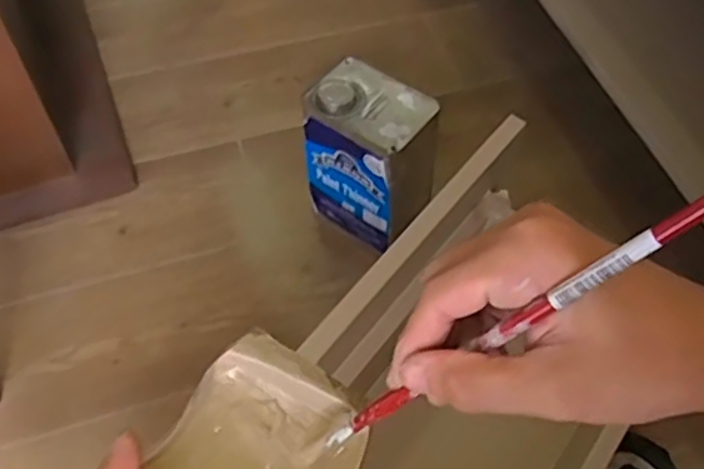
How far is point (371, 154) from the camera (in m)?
0.933
